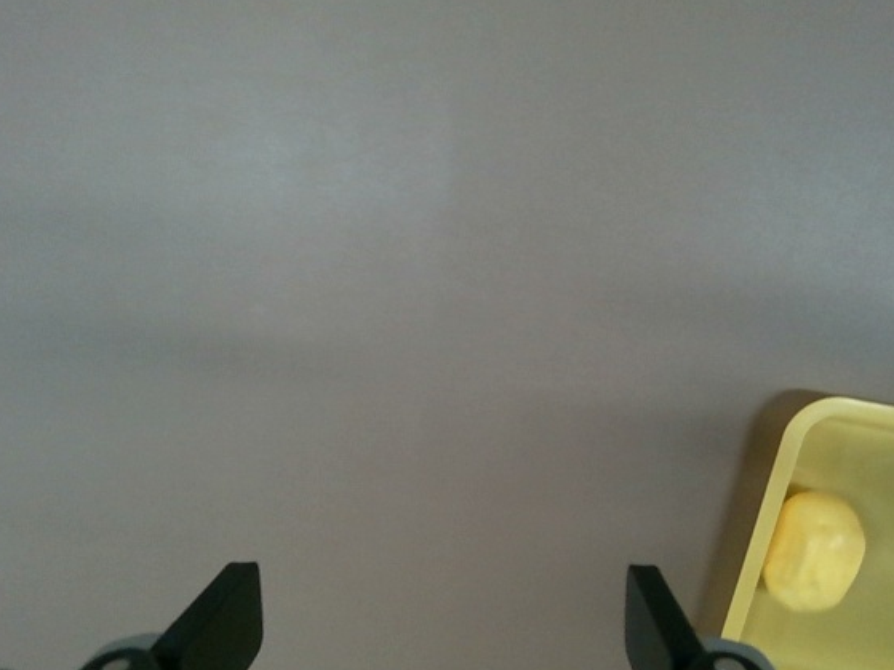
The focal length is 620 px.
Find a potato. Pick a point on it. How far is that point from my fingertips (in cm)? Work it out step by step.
Where the fingertips would meet: at (444, 605), depth ≈ 16.4 cm
Potato: at (814, 549), depth ≈ 43.7 cm
Ahead = object depth − fingertip depth = 43.7 − 16.4 = 27.3 cm
Right of the fingertips ≈ 24.6 cm
Down from the fingertips ≈ 6.4 cm
Straight-line distance = √(ahead² + right² + down²) = √(27.3² + 24.6² + 6.4²) = 37.3 cm
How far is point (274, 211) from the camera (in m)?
0.468
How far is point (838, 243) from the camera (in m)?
0.434
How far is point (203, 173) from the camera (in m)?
0.467
